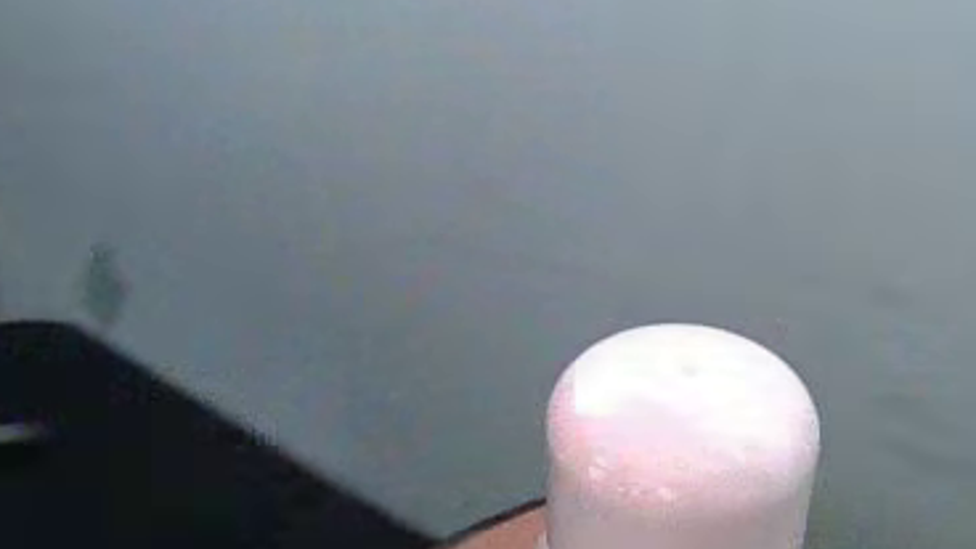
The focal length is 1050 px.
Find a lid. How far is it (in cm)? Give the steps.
Location: (680, 428)
Opposite edges: (550, 478), (812, 478)
Apparent size = 812 - 550 = 262 px
Real size ~ 3.1 cm
Depth = focal length * real size / apparent size = 1050 * 3.1 / 262 = 12.4 cm
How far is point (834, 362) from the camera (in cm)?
42.1
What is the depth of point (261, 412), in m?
0.701
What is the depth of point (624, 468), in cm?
11.9
